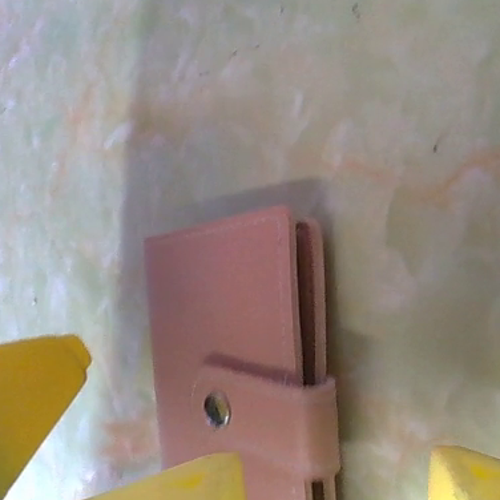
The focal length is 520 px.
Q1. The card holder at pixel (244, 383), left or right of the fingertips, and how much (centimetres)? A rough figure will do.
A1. 2 centimetres to the left

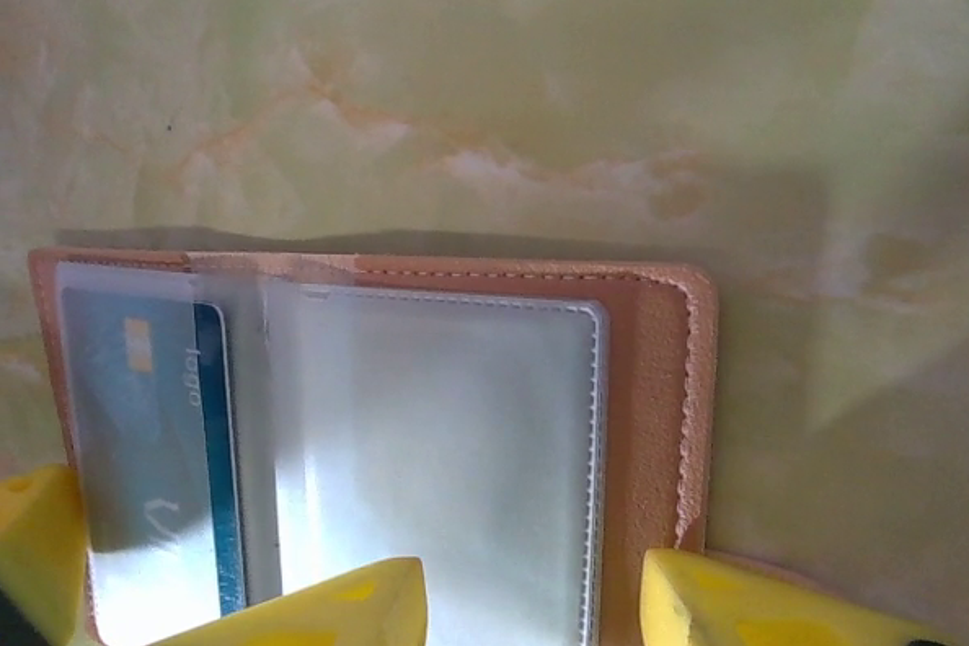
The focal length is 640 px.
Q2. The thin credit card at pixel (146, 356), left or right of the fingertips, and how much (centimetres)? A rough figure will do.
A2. 8 centimetres to the left

